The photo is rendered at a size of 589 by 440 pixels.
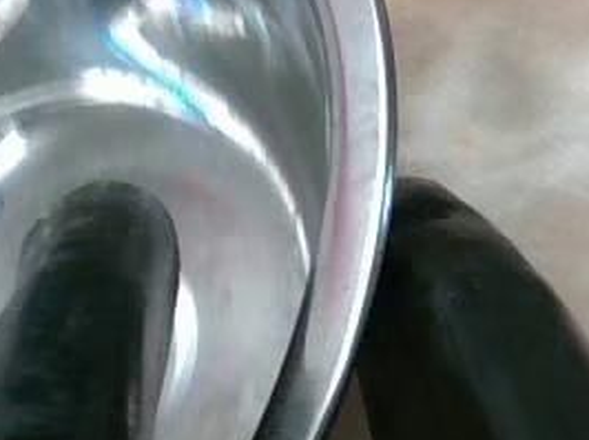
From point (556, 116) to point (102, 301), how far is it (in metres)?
0.085

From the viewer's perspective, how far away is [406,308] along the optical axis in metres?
0.083

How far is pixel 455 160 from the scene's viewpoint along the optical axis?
0.137 m

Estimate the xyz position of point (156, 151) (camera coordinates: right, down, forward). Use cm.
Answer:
(-2.4, -1.2, 15.6)

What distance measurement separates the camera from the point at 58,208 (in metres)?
0.092

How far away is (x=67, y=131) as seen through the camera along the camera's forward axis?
167 millimetres

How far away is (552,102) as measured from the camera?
0.443ft

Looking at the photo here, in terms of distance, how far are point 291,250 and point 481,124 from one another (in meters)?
0.034

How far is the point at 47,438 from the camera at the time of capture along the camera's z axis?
58 millimetres

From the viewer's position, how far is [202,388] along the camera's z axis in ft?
0.436

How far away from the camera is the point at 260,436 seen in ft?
0.234

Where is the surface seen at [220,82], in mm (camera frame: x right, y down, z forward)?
(-12, -22, 148)

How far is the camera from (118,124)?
0.162 metres

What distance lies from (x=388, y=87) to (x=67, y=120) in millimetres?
92

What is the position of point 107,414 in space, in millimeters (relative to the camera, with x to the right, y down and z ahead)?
(-13, 14, 61)
